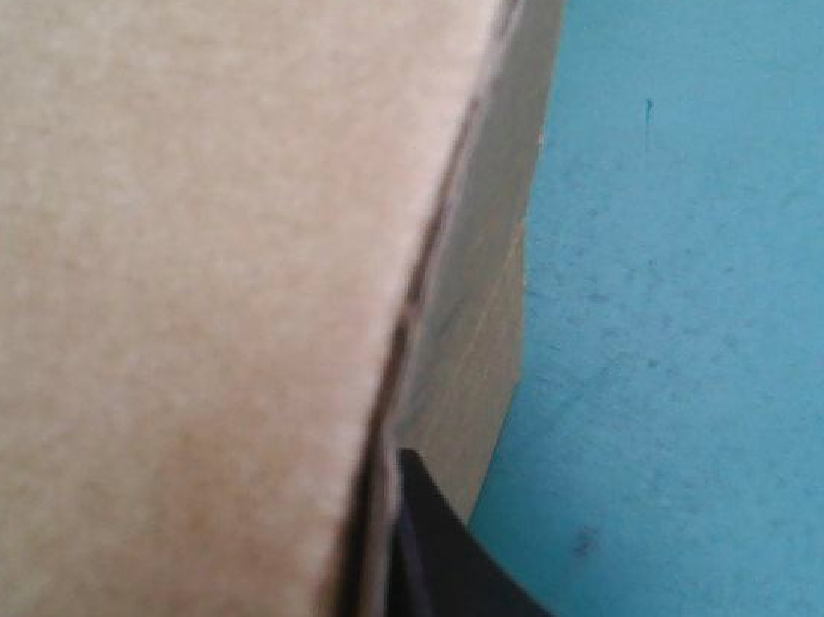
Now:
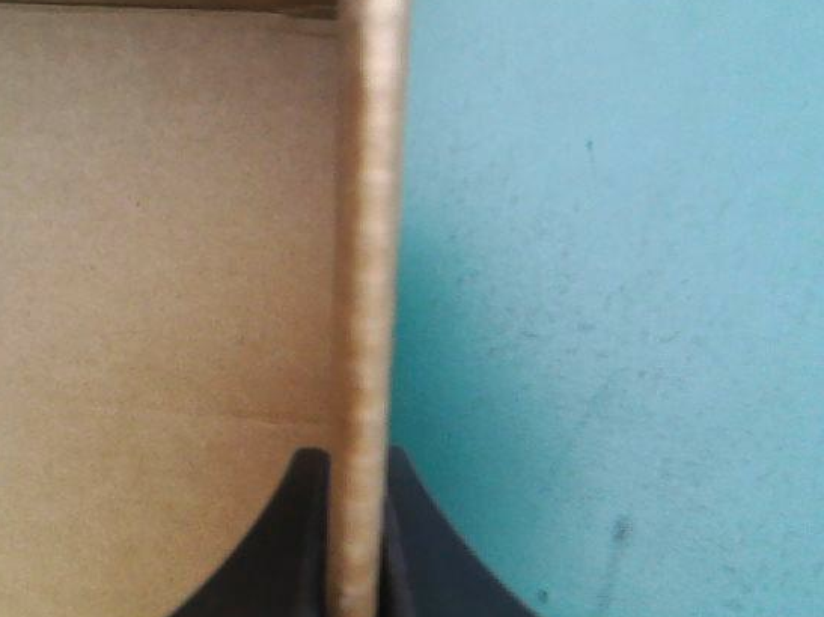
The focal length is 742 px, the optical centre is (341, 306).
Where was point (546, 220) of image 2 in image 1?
[581, 171]
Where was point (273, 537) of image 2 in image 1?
on the gripper
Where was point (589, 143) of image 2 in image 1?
[651, 96]
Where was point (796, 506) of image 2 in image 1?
[810, 567]
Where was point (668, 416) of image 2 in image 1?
[672, 420]
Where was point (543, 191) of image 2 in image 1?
[585, 139]
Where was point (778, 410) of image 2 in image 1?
[811, 444]
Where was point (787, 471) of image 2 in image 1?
[807, 522]
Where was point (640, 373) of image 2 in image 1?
[651, 364]
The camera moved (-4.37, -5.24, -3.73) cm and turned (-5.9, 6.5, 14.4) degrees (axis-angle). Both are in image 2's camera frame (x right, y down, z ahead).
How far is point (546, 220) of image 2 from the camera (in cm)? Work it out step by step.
Match in image 1: (581, 171)
Lens distortion: small
Without the rotation = (581, 171) rotated by (5.9, -6.5, -14.4) degrees = (447, 50)
Shift in y = 50 − 220 = -170 px
Pixels from centre = 50 − 306 = -256 px
Depth = (focal length × move down − pixels from centre × move ahead) / shift = (742 × (-5.24) − (-256) × (-3.73)) / (-170) = (-3888.08 − 954.88) / (-170) = -4842.96 / (-170) = 28.5 cm
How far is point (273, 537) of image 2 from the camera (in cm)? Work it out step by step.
Match in image 1: it moves with the camera, so can't triangulate
Estimated depth ≈ 9.0 cm
